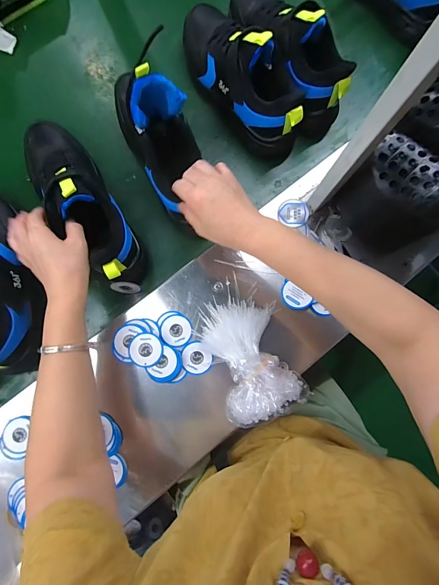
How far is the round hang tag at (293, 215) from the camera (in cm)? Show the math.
Endpoints: (277, 213), (309, 213)
Actual size ≈ 5.3 cm
Apparent size = 309 - 277 = 32 px
Focal length ≈ 300 px
Distance from the camera = focal length × actual size / apparent size = 300 × 5.3 / 32 = 49.7 cm
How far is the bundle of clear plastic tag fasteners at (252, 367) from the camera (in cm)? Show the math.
Endpoints: (228, 293), (283, 413)
Actual size ≈ 19.3 cm
Apparent size = √((283 - 228)² + (413 - 293)²) = 132 px
Distance from the camera = focal length × actual size / apparent size = 300 × 19.3 / 132 = 43.9 cm
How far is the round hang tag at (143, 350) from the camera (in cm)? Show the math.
Endpoints: (145, 333), (145, 367)
Actual size ≈ 5.0 cm
Apparent size = 367 - 333 = 34 px
Distance from the camera = focal length × actual size / apparent size = 300 × 5.0 / 34 = 44.1 cm
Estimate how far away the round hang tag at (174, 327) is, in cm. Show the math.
Endpoints: (176, 312), (176, 347)
Actual size ≈ 5.4 cm
Apparent size = 347 - 312 = 35 px
Distance from the camera = focal length × actual size / apparent size = 300 × 5.4 / 35 = 46.3 cm
